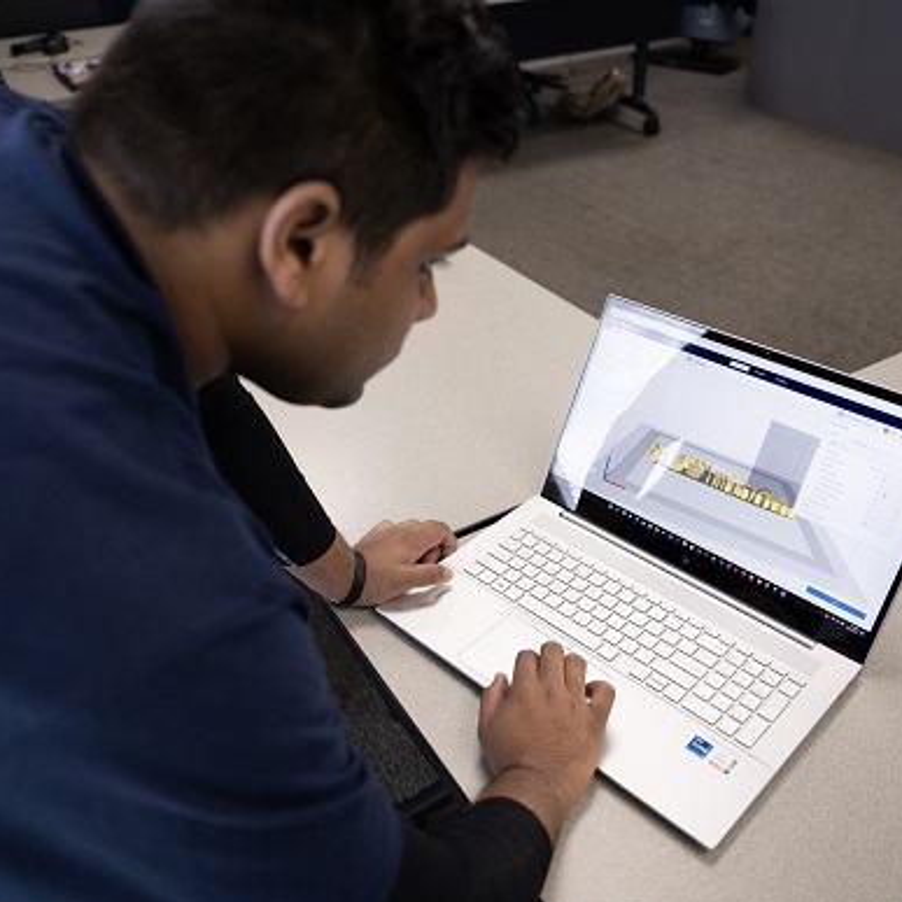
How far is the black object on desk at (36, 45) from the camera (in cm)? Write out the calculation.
Endpoints: (10, 53), (68, 39)
Physical size ≈ 19.3 cm
Apparent size = √((68 − 10)² + (53 − 39)²) = 60 px
Focal length ≈ 890 px
Distance from the camera = focal length × physical size / apparent size = 890 × 19.3 / 60 = 286.3 cm
